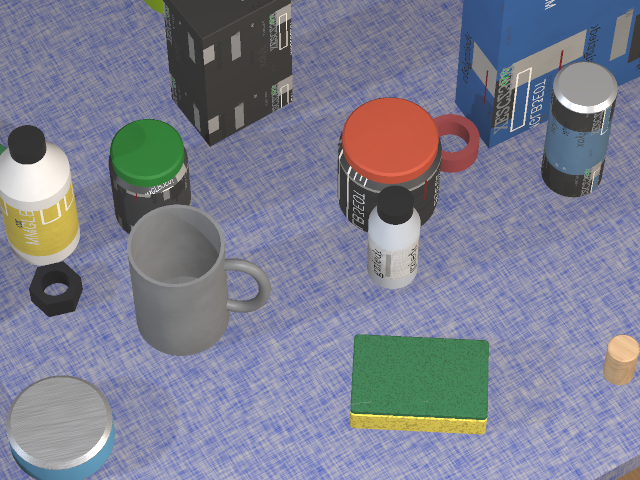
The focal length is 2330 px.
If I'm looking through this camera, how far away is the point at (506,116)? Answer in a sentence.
From where the picture was taken, the point at (506,116) is about 2.01 m away.
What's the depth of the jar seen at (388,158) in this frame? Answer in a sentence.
Looking through the camera, the jar seen at (388,158) is about 1.92 m away.
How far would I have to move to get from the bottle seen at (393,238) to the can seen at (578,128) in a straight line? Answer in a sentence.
The actual distance between the bottle seen at (393,238) and the can seen at (578,128) is close to 0.18 m.
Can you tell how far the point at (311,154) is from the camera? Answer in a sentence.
The image puts the point at (311,154) at a depth of 2.04 m.
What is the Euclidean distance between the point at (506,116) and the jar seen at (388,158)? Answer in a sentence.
The point at (506,116) and the jar seen at (388,158) sit about 0.14 m from each other.
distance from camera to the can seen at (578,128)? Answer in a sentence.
From where the picture was taken, the can seen at (578,128) is about 1.92 m away.
